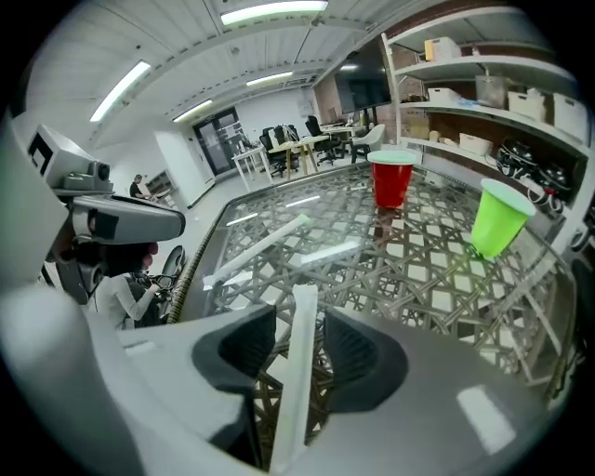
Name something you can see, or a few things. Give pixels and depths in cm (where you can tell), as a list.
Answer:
- green cup (496, 219)
- red cup (391, 178): 16.9 cm

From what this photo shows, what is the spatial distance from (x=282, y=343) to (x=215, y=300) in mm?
108

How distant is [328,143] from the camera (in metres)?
2.749

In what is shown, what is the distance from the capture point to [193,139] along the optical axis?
4122 mm

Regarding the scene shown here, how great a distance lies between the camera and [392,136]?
2008 mm

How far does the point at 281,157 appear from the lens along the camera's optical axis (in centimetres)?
300.3

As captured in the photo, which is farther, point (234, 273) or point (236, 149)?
point (236, 149)

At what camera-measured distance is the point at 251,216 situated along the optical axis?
33.4 cm

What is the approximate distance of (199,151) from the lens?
4.511 m

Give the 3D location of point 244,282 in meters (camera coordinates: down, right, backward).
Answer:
(0.060, -0.072, -0.179)

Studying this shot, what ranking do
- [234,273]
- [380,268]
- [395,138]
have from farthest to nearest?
[395,138], [234,273], [380,268]

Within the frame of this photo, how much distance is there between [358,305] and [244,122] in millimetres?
6216

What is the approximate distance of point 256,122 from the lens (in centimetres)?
414.0

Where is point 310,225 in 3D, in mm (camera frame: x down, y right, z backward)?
(-22, 24, -243)

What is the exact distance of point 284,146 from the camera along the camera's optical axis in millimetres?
1058

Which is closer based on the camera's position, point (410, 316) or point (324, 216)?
point (410, 316)

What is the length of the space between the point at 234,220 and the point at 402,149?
116.71 inches

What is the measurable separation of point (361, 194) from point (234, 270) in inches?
11.22
